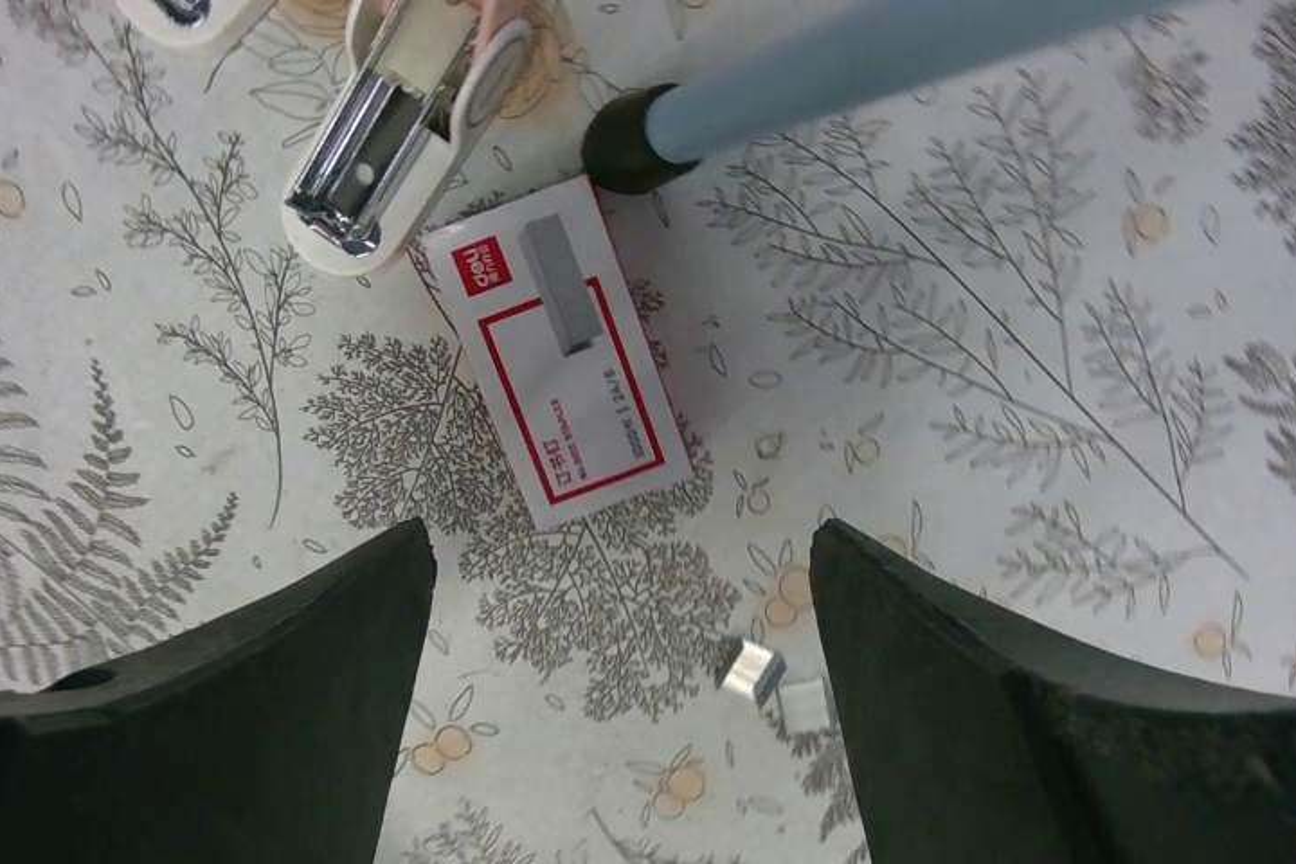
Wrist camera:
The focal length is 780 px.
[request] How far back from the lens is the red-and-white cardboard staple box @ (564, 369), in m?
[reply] 0.166
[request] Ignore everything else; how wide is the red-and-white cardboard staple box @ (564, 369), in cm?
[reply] 3.6
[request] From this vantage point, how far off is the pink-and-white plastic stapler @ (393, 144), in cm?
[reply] 15.4
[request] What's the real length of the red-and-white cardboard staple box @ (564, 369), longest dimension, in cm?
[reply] 6.7
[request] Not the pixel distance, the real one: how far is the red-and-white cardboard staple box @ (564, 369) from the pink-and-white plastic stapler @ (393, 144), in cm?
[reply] 5.6
